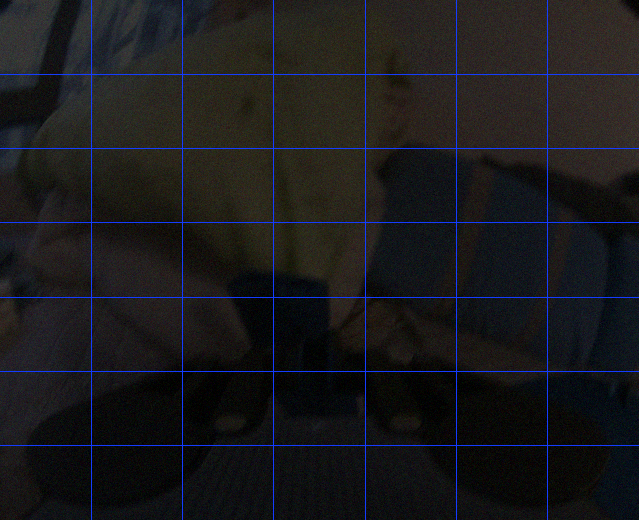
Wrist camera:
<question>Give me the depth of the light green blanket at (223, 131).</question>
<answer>~20.3 centimetres</answer>
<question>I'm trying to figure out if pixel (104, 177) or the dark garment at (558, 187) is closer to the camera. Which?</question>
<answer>pixel (104, 177)</answer>
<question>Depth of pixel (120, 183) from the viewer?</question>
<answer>~19.0 centimetres</answer>
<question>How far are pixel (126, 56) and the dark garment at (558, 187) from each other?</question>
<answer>~148.2 centimetres</answer>
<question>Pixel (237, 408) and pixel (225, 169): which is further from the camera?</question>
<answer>pixel (225, 169)</answer>
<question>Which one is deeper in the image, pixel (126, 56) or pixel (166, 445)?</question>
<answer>pixel (126, 56)</answer>
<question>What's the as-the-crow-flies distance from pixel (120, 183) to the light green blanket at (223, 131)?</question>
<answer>~9.3 centimetres</answer>
